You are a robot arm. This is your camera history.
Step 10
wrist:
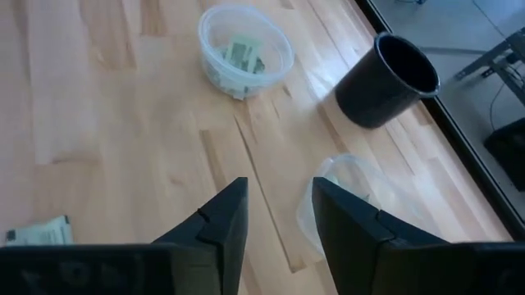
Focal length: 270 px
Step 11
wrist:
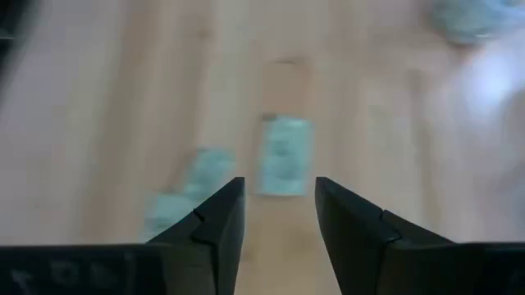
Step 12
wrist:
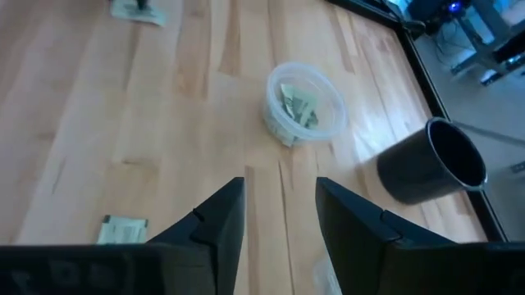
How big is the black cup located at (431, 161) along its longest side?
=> Approximately 12.3 centimeters.
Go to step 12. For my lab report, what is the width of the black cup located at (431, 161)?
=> Approximately 8.2 centimeters.
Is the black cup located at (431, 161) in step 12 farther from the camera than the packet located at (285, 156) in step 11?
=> Yes.
